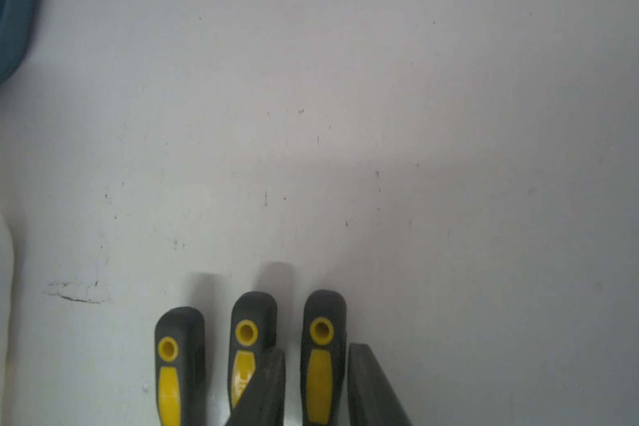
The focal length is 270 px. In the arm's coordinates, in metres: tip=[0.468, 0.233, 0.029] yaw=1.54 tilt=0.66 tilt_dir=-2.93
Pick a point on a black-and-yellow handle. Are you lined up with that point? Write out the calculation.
Black-and-yellow handle: pixel (181, 323)
Spot straight below the gripper: (308, 357)
Error right in the image ~ -0.046 m
Error up in the image ~ 0.009 m
Image right, in the arm's axes = (cos(yaw), sin(yaw)) = (cos(1.54), sin(1.54)) = (0.031, 1.000)
Image up, in the arm's axes = (-sin(yaw), cos(yaw)) = (-1.000, 0.031)
Move = error right * image right + error up * image up = -0.046 * (0.031, 1.000) + 0.009 * (-1.000, 0.031) = (-0.010, -0.046) m
Goal = tip + move = (0.468, 0.233) + (-0.010, -0.046) = (0.458, 0.187) m
Distance to move = sqrt((-0.010)**2 + (-0.046)**2) = 0.047 m
Lined up (within 0.02 m)? 0.047 >= 0.02, so no
